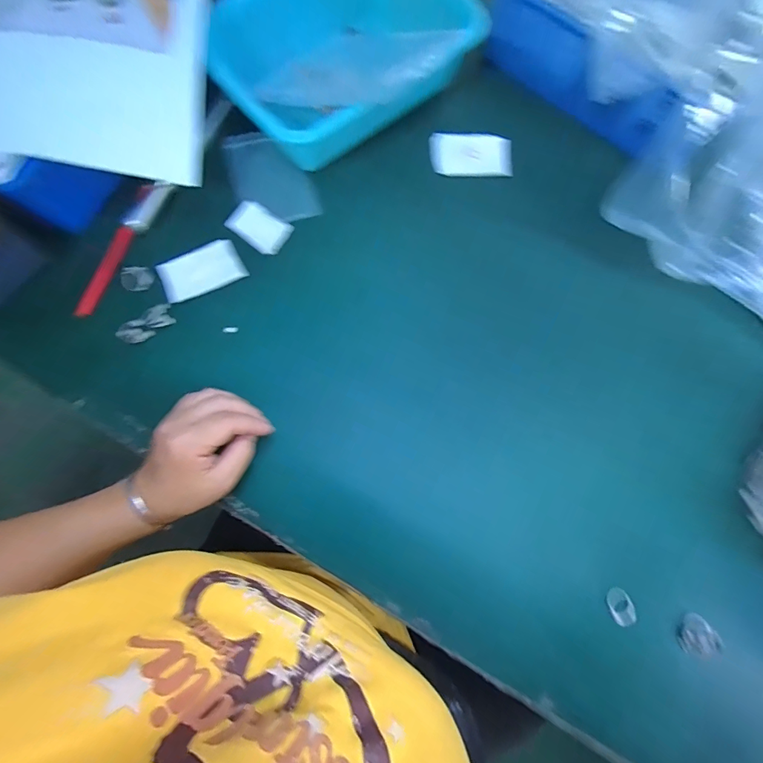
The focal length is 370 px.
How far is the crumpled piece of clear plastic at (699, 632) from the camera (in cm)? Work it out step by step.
Endpoints: (676, 636), (720, 636)
Physical size ≈ 3.7 cm
Apparent size = 720 - 676 = 44 px
Depth = focal length × physical size / apparent size = 370 × 3.7 / 44 = 31.1 cm
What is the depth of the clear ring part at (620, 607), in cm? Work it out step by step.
Endpoints: (611, 588), (630, 626)
Physical size ≈ 3.8 cm
Apparent size = √((630 - 611)² + (626 - 588)²) = 42 px
Depth = focal length × physical size / apparent size = 370 × 3.8 / 42 = 33.5 cm
